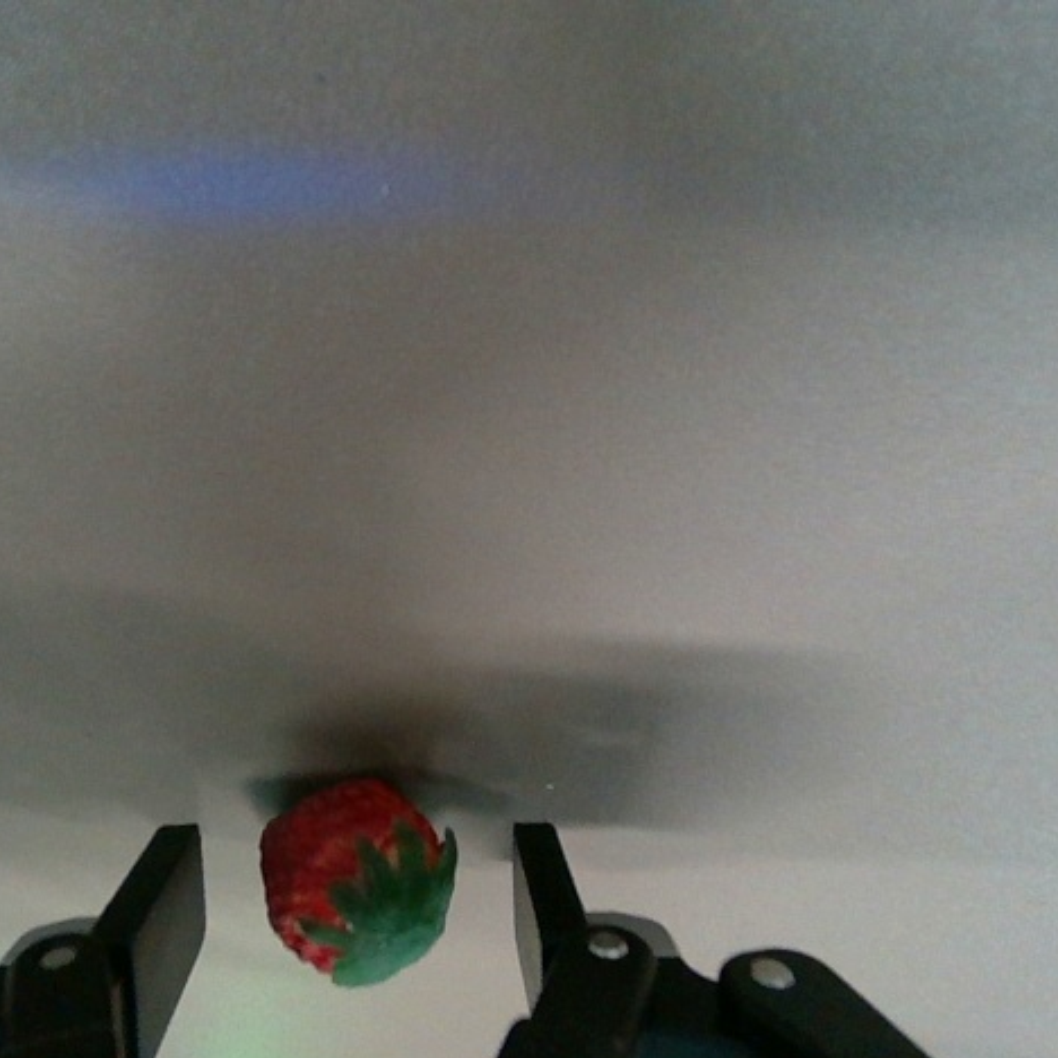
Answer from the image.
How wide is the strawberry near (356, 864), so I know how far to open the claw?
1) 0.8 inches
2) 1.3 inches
2) 1.3 inches
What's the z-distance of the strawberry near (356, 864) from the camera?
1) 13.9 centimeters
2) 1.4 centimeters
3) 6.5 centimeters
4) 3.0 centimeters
1) 13.9 centimeters
